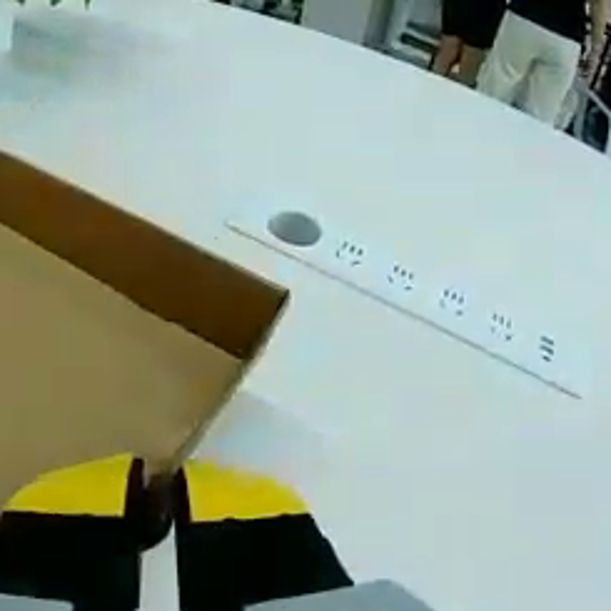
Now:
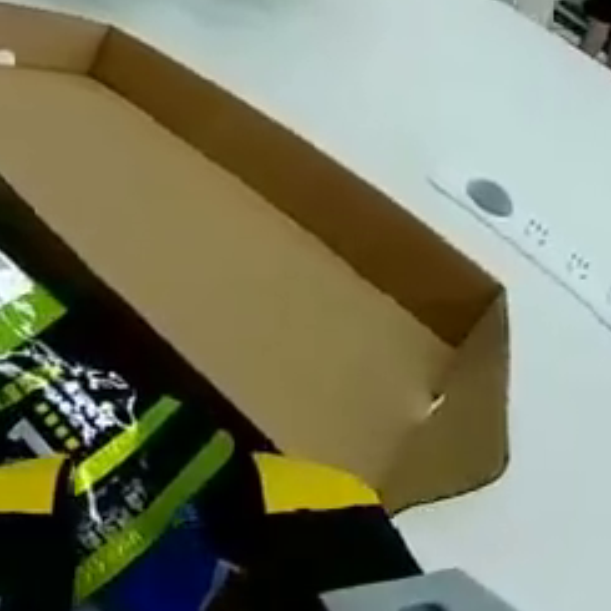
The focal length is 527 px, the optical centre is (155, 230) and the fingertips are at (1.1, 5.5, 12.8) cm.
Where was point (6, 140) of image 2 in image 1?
out of view
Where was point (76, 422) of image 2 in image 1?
out of view
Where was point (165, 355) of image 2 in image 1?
out of view
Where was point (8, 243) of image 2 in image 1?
out of view
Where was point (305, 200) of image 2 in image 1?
[83, 246]
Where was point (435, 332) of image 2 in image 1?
[220, 348]
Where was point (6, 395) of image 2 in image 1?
out of view
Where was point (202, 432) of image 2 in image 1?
out of view
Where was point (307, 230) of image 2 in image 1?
[88, 274]
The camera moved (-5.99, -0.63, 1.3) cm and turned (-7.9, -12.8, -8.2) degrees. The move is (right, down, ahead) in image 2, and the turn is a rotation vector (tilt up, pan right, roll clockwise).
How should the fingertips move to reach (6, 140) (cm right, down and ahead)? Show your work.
Match in image 1: out of view, so can't triangulate
Estimated depth: about 21.4 cm
Right of the camera: about -6.3 cm
Down from the camera: about -3.8 cm
From the fingertips = (right, down, depth) - fingertips = (-6.3, -3.8, 21.4) - (1.1, 5.5, 12.8) = (-7.4, -9.3, 8.6) cm
Is that point where the fingertips would close? no
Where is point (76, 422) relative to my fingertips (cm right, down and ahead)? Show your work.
Match in image 1: out of view, so can't triangulate
Estimated depth: about 14.3 cm
Right of the camera: about -2.3 cm
Down from the camera: about 5.5 cm
From the fingertips = (right, down, depth) - fingertips = (-2.3, 5.5, 14.3) - (1.1, 5.5, 12.8) = (-3.4, 0.0, 1.5) cm
Is that point where the fingertips would close? no
